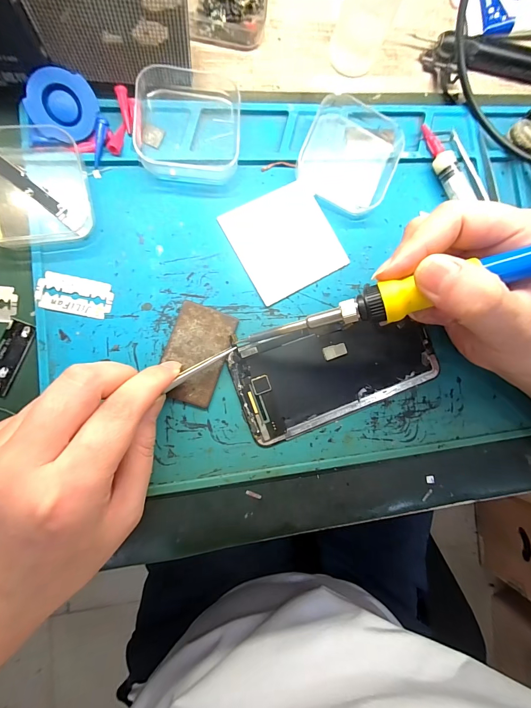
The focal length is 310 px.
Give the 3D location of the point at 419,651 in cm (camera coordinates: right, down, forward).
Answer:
(13.1, 25.3, 26.6)

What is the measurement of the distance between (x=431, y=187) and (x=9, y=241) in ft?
0.926

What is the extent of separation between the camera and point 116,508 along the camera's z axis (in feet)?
0.512

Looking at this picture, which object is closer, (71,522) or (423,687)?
(71,522)

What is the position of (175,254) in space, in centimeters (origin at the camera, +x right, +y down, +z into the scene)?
(-5.8, -6.5, 20.2)

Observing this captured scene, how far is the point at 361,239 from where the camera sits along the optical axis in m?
0.221

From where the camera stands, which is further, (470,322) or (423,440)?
(423,440)

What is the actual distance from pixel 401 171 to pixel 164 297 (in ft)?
0.632

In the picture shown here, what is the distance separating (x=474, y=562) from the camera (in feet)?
3.358

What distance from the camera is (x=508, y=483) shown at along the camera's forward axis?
0.223 m

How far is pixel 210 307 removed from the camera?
20.3cm

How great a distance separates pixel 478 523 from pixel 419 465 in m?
1.117

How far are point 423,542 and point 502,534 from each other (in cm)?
70.7

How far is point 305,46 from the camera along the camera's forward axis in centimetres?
23.0

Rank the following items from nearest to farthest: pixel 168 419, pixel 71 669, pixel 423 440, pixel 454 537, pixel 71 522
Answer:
pixel 71 522 < pixel 168 419 < pixel 423 440 < pixel 71 669 < pixel 454 537

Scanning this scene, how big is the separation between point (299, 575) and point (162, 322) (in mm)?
355

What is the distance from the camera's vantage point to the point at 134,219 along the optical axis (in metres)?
0.199

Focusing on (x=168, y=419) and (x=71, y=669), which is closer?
(x=168, y=419)

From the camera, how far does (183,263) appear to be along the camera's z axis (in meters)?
0.203

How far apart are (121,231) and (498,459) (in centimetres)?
30.3

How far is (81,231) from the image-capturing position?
192 mm

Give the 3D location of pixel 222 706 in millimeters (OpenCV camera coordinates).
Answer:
(-35, 287, 255)

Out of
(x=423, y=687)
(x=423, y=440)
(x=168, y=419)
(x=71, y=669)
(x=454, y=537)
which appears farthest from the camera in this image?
(x=454, y=537)
